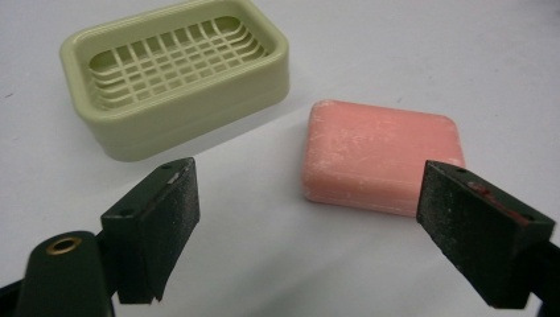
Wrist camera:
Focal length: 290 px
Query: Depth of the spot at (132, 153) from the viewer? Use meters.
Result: Approx. 0.158 meters
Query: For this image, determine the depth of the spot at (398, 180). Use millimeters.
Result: Approx. 127 millimeters
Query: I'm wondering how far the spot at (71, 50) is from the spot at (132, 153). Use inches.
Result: Approx. 2.8 inches
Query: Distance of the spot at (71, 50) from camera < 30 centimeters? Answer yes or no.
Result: Yes
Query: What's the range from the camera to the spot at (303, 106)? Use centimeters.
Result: Approx. 18.9 centimeters
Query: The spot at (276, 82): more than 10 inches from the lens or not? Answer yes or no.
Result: No
